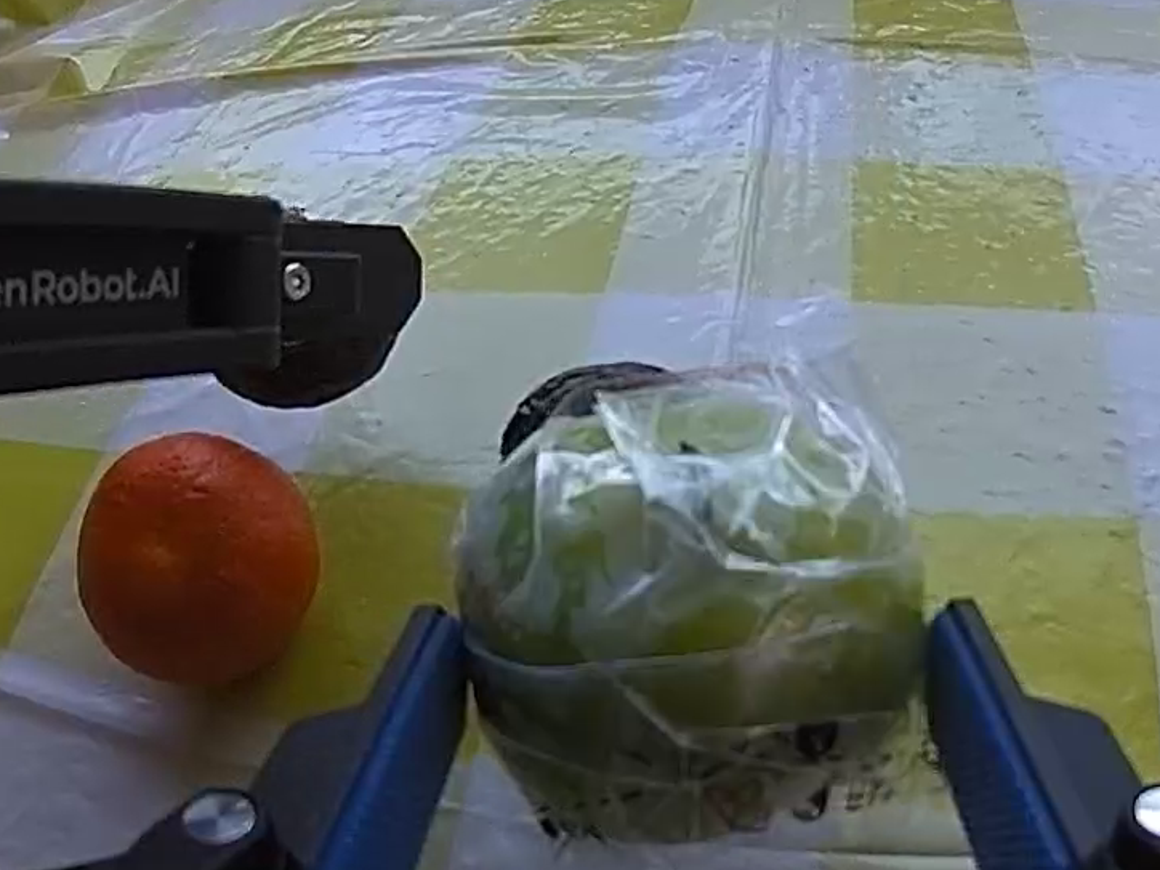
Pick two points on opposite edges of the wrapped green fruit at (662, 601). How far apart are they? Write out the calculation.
True size ≈ 5.4 cm
Edges: (466, 643), (916, 548)
Size in the image = √((916 - 466)² + (643 - 548)²) = 460 px
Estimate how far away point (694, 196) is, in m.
0.249
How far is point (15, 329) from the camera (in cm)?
7.2
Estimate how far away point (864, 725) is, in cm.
10.5
